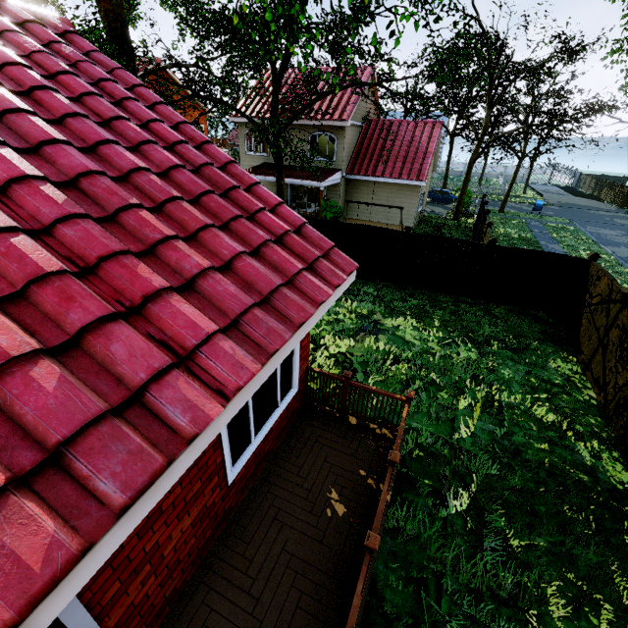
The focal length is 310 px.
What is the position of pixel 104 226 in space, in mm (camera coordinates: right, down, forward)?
(-1909, -800, 2861)

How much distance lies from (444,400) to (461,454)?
1.66m

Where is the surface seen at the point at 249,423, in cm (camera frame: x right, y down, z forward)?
(-89, 151, 434)

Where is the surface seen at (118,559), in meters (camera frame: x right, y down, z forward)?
(-1.64, 2.05, 2.62)

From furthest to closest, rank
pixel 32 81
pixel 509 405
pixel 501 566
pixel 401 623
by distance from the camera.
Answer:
1. pixel 509 405
2. pixel 501 566
3. pixel 401 623
4. pixel 32 81

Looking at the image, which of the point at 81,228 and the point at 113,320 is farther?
the point at 81,228

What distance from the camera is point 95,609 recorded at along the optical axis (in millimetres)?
2529

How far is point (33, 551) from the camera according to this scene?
1.36 metres

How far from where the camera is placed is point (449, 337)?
394 inches

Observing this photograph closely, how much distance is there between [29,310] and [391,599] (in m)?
5.43

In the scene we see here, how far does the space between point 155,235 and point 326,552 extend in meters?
4.34

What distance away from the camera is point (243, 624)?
11.4 ft

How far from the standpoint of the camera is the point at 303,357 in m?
5.64

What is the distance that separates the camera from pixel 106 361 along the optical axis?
2076 mm

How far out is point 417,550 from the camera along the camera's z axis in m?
4.86

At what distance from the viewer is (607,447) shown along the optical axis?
22.1 ft

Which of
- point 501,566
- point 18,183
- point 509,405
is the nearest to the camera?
point 18,183

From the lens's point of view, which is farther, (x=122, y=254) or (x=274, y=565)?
(x=274, y=565)

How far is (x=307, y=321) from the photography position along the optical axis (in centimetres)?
360

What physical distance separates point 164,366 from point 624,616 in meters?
6.81

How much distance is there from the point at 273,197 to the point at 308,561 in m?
5.01

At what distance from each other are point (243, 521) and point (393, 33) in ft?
37.2

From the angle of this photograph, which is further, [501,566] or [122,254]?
[501,566]
